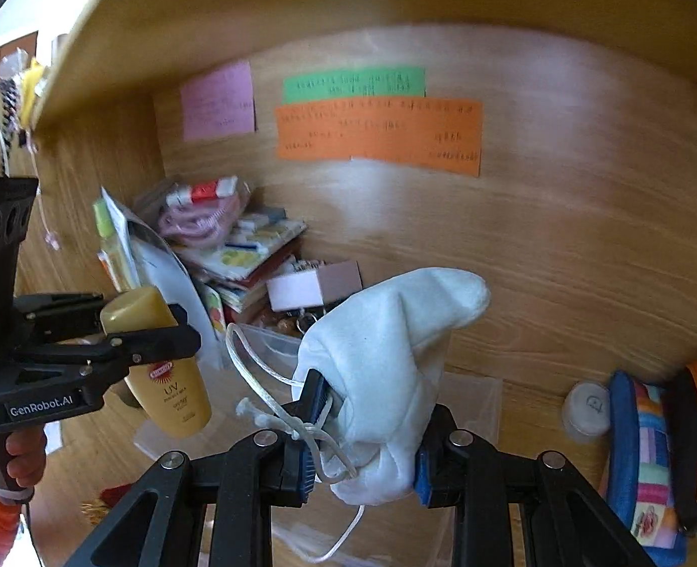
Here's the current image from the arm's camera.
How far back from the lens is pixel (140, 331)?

About 13.2 cm

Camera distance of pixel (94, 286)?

About 35.7 cm

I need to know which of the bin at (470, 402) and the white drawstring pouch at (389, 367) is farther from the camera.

The bin

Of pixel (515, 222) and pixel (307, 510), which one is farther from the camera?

Pixel (515, 222)

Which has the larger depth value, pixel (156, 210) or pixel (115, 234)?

Pixel (156, 210)

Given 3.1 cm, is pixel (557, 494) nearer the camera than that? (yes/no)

No

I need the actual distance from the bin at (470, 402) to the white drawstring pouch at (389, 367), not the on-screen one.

About 19.1 cm

